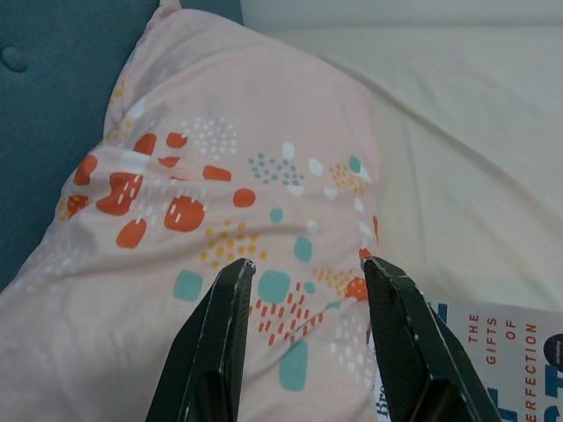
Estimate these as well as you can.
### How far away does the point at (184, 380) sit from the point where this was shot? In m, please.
0.066 m from the camera.

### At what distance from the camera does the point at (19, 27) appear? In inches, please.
12.7 in from the camera.

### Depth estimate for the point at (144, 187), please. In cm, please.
I'd estimate 31.6 cm.

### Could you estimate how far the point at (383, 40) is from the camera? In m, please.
Its depth is about 0.815 m.

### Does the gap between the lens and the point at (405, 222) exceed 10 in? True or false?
True

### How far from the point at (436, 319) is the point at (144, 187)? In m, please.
~0.287 m

